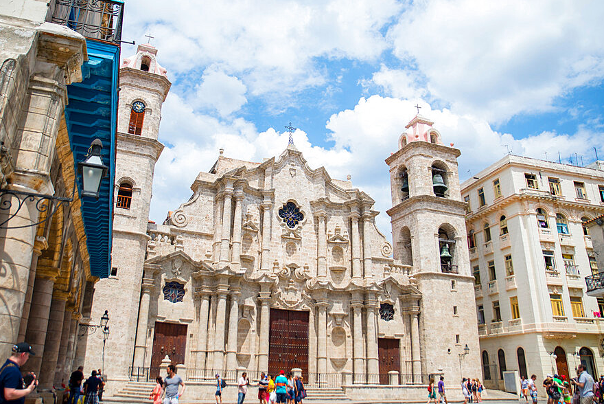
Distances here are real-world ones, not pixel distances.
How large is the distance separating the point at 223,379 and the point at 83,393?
257 inches

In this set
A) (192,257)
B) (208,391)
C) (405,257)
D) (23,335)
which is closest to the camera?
(23,335)

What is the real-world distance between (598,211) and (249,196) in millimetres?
25393

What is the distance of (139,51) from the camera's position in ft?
87.4

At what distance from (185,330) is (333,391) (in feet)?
26.6

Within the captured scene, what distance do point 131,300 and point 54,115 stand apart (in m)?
16.2

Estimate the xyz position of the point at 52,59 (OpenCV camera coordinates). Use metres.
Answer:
(-3.62, -2.06, 6.73)

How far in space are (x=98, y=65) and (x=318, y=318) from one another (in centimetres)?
2149

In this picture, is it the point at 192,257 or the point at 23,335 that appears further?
the point at 192,257

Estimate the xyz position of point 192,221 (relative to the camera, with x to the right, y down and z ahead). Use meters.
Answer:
(-6.17, 1.11, 26.09)

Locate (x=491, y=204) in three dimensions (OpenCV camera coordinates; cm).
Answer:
(1422, 19, 3483)

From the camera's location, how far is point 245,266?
87.0ft

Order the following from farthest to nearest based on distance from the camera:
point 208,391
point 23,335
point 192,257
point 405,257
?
point 405,257 → point 192,257 → point 208,391 → point 23,335

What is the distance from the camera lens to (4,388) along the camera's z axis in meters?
4.88

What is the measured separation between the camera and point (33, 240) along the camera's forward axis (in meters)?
6.24

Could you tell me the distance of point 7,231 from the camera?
19.7ft

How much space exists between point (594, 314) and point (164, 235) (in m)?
27.8

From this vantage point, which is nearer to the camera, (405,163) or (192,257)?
(192,257)

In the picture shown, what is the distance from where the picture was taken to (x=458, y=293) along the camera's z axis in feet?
95.9

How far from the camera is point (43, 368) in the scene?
1189 cm

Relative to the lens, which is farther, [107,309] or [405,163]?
[405,163]

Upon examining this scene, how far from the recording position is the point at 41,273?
1009cm

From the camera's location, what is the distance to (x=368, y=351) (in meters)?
26.3
